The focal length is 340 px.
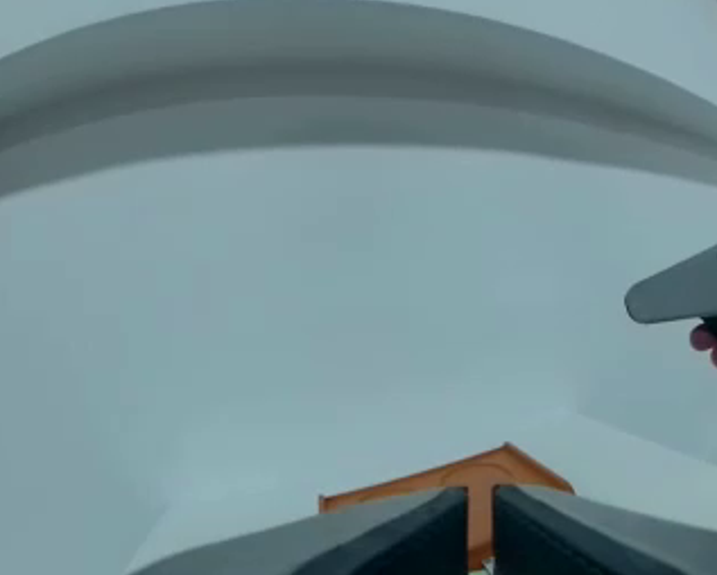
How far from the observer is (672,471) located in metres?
0.285

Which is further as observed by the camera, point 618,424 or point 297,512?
point 618,424

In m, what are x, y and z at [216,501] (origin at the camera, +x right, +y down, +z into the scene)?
(-0.250, 0.328, 0.507)

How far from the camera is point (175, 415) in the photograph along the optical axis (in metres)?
0.515

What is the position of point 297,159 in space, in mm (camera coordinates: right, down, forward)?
(-102, -201, 559)

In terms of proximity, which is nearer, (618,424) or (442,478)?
(442,478)

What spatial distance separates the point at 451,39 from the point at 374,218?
1.054ft

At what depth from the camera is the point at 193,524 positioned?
0.456 m

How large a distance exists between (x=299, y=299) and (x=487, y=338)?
31.7 cm

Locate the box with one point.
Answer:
(439, 487)

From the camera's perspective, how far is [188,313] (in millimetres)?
530

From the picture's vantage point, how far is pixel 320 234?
553mm

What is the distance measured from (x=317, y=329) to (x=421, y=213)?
0.250 m

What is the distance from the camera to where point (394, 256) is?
0.557 meters

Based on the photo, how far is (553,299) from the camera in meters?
0.570

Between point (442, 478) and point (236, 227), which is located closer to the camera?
point (442, 478)

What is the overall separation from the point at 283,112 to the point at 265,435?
509 mm

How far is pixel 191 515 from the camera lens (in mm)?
483
